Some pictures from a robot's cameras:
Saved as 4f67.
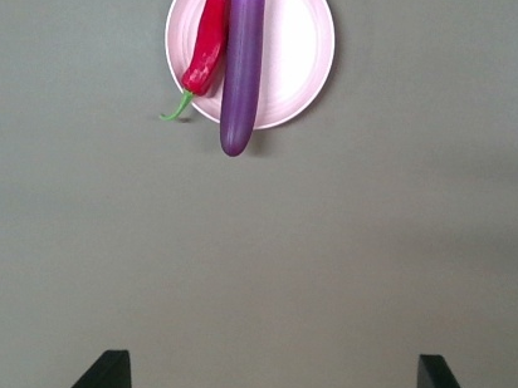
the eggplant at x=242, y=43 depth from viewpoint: 0.530 m
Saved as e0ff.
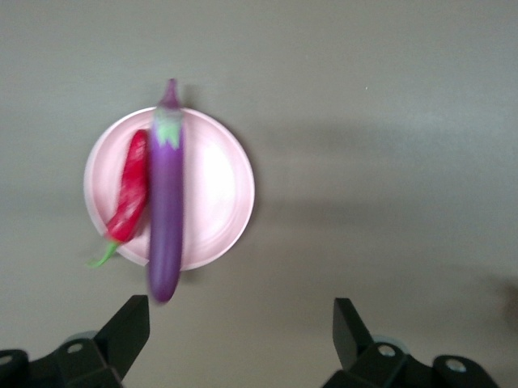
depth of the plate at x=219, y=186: 0.391 m
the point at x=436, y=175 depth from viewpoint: 0.402 m
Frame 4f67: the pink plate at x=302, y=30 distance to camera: 0.565 m
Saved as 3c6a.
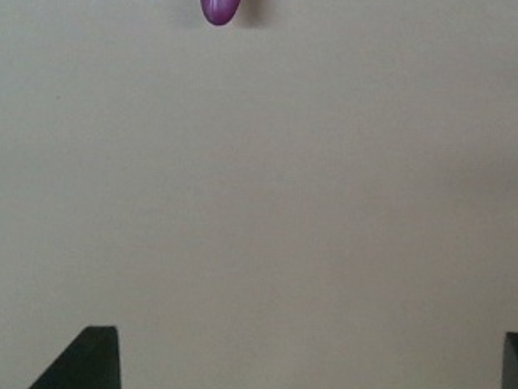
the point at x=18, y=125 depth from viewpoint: 0.688 m
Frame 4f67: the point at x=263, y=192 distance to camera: 0.620 m
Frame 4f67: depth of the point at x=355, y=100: 0.576 m
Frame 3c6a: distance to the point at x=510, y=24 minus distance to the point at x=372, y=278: -0.106 m
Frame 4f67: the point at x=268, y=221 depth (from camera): 0.625 m
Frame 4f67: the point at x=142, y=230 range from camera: 0.662 m
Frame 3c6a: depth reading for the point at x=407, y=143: 0.613 m
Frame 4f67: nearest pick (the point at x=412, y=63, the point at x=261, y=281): The point at x=412, y=63
